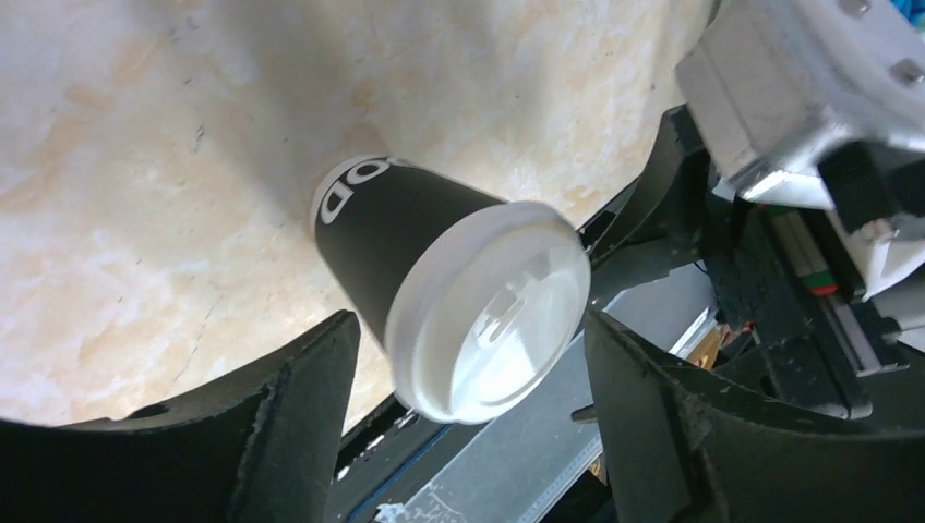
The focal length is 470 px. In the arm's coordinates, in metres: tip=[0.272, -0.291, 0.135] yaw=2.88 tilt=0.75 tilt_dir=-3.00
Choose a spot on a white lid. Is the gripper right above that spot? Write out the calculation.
White lid: at (487, 311)
Where the gripper would land: (444, 302)
Error right in the picture ≈ 0.009 m
Error up in the picture ≈ -0.002 m
Picture right, in the arm's axes = (cos(yaw), sin(yaw)) = (cos(2.88), sin(2.88)) = (-0.966, 0.259)
Picture up, in the arm's axes = (-sin(yaw), cos(yaw)) = (-0.259, -0.966)
Move = error right * picture right + error up * picture up = 0.009 * (-0.966, 0.259) + (-0.002) * (-0.259, -0.966) = (-0.008, 0.004) m
New position = tip + move = (0.272, -0.291) + (-0.008, 0.004) = (0.264, -0.287) m
Length of the move = sqrt((-0.008)^2 + 0.004^2) = 0.009 m
Lined up (within 0.02 m)? 0.009 < 0.02, so yes
